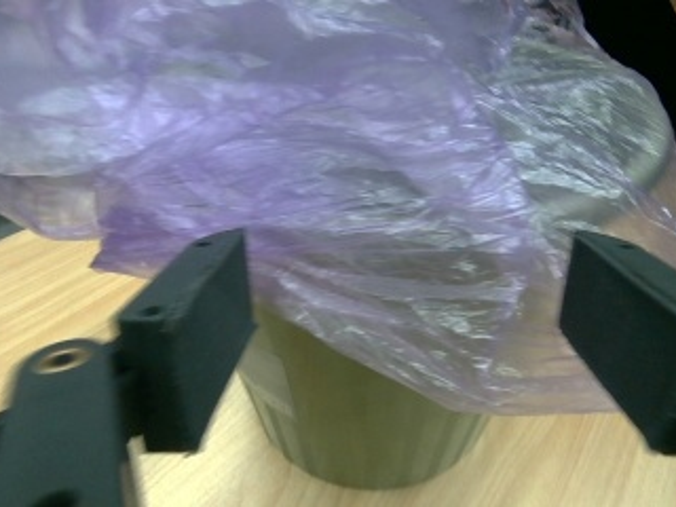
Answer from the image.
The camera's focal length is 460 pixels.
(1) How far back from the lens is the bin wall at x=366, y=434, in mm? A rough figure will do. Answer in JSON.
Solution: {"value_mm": 205}
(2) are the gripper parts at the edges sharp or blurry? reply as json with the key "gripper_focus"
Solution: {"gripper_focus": "blurry"}
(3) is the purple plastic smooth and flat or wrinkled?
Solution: it's wrinkled and draped loosely over the rim of the bin.
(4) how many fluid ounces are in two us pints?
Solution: there are 32 us fluid ounces in two us pints.
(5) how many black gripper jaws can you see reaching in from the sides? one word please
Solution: two
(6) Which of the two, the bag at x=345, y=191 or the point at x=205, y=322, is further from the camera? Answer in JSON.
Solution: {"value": "bag at x=345, y=191"}
